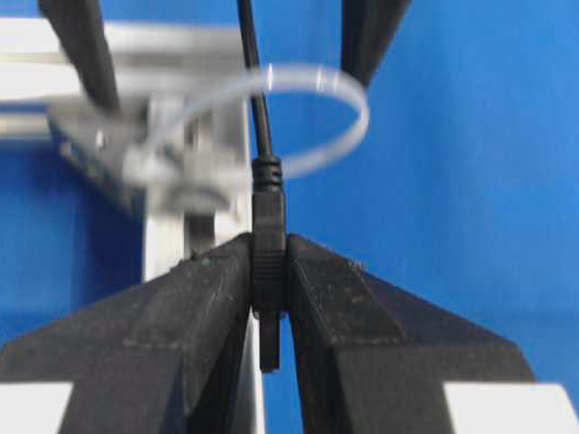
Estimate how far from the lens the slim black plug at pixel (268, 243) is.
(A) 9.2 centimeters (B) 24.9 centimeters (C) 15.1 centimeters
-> (C)
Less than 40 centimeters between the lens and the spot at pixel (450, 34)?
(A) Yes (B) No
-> (A)
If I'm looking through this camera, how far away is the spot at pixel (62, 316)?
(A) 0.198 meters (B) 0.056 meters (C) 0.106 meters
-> (A)
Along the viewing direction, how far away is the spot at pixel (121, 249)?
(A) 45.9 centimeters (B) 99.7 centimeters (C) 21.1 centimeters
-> (C)
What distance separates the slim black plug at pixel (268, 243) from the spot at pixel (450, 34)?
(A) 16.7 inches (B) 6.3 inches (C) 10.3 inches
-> (B)
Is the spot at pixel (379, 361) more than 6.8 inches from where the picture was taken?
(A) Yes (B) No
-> (B)
